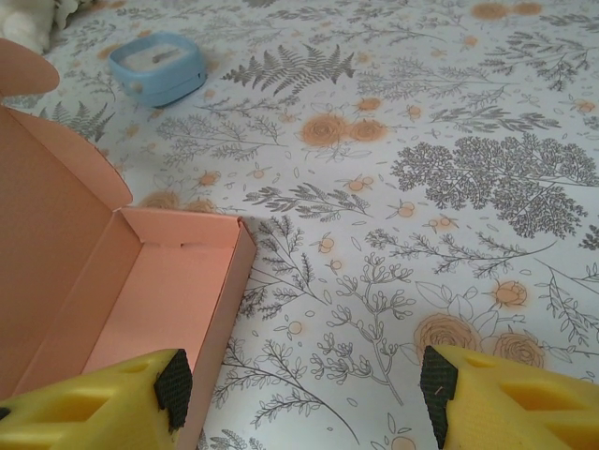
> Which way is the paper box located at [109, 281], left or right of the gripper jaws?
left
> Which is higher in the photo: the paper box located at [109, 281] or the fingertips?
the paper box located at [109, 281]
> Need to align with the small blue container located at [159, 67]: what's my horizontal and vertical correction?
left by 14.9 cm; up by 6.0 cm
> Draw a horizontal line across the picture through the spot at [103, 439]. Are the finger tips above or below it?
above
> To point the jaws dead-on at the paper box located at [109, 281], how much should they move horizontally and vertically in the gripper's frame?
left by 13.9 cm; down by 7.6 cm
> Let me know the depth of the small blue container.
38.2 cm
